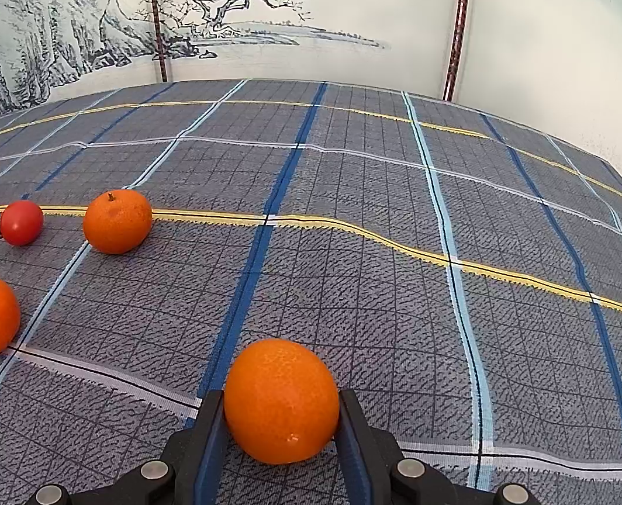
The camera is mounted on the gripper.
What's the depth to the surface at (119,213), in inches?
~6.5 in
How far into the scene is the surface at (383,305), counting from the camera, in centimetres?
~15.9 cm
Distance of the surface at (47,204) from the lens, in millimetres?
~219 mm
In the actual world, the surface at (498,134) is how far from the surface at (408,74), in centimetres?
~21.4 cm
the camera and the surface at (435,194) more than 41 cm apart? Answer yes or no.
No
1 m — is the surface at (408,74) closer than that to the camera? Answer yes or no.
Yes
